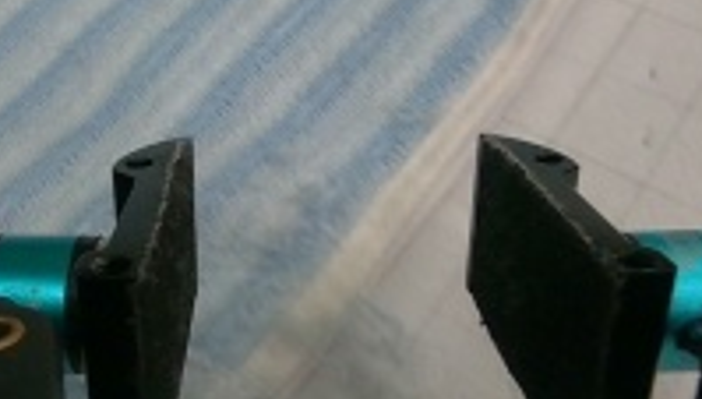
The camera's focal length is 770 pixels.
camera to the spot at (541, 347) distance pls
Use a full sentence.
From where the picture was taken, the spot at (541, 347) is about 0.088 meters away.

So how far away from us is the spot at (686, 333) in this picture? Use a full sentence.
From where the picture was taken, the spot at (686, 333) is about 0.079 meters away.

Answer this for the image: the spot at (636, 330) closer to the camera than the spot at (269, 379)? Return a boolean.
True

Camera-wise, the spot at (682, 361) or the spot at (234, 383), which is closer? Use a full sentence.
Comparing the spot at (682, 361) and the spot at (234, 383), the smaller distance from the camera belongs to the spot at (682, 361).

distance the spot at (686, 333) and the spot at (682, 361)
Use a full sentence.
The spot at (686, 333) and the spot at (682, 361) are 0.003 meters apart.

